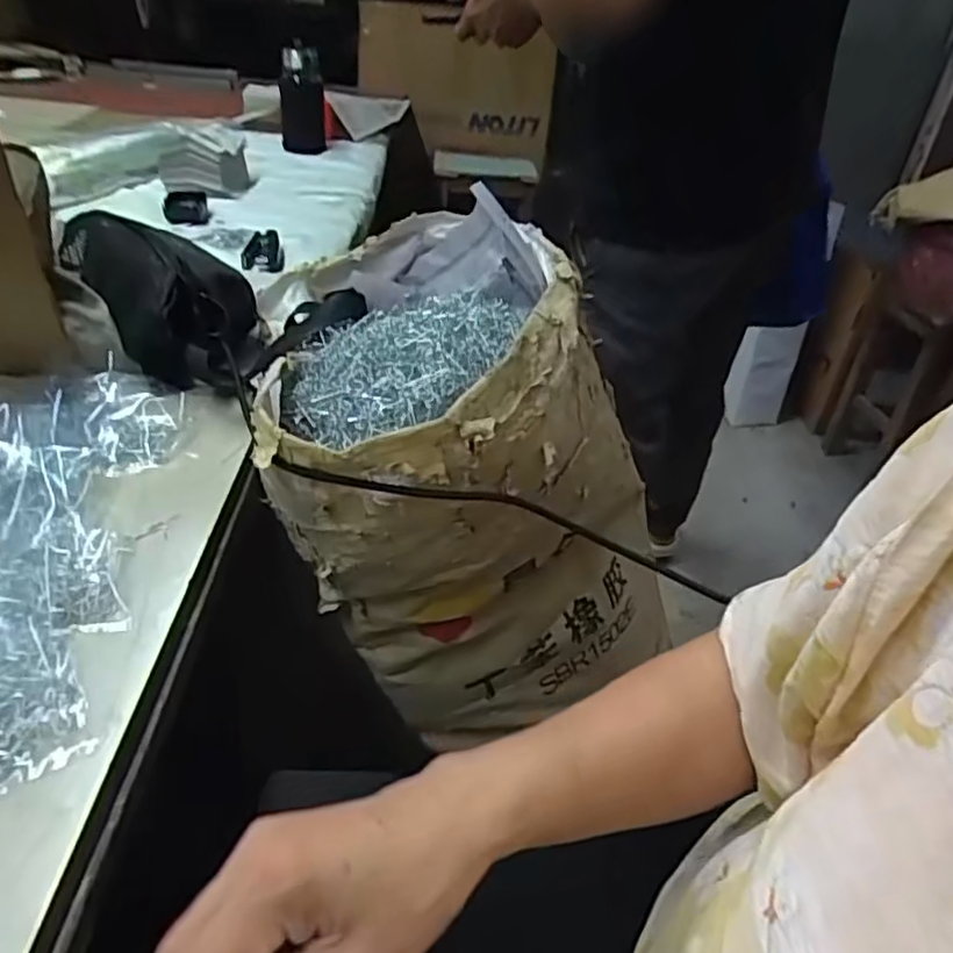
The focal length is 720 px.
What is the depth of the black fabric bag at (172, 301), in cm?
65.5
